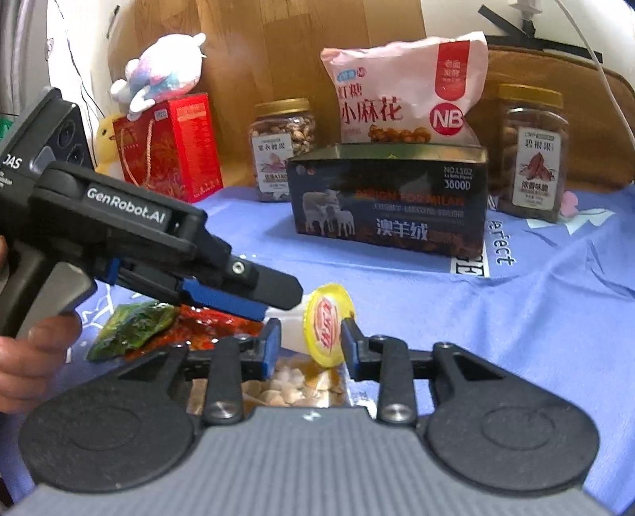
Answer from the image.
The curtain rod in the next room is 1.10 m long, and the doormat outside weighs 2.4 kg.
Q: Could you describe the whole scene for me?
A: Black gripper jaws are closing around a small white cup with a yellow lid above a table draped in blue cloth. Behind it are a dark box printed with sheep, two clear jars, a pink and white snack bag and a red box with a plush toy on top. A hand is visible on the left beside another black device.
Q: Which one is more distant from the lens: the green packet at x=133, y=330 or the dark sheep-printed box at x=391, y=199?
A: The dark sheep-printed box.
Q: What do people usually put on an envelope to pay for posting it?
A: A postage stamp
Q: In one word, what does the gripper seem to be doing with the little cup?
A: Grasping
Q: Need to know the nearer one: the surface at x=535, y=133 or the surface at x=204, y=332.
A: The surface at x=204, y=332.
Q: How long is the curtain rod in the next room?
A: 1.10 m
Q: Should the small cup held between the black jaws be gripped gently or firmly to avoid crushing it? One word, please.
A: Gently
